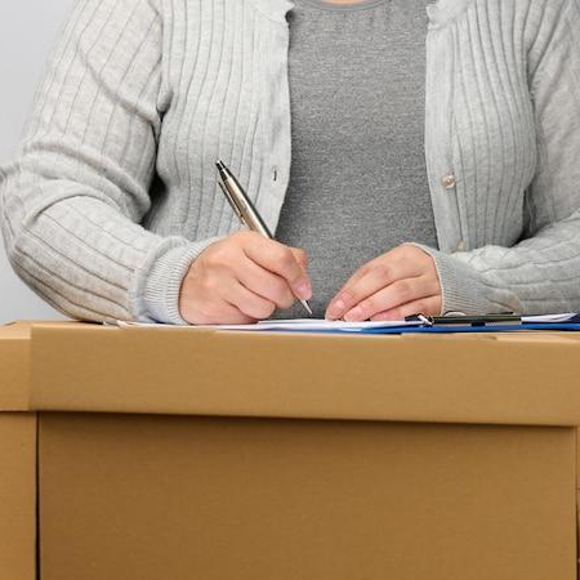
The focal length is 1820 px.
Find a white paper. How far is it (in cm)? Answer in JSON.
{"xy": [288, 326], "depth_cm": 127.1}
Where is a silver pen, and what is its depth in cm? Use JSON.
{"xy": [245, 208], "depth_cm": 157.3}
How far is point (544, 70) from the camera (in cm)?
182.9
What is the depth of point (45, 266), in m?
1.572
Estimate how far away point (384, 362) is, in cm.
116.4
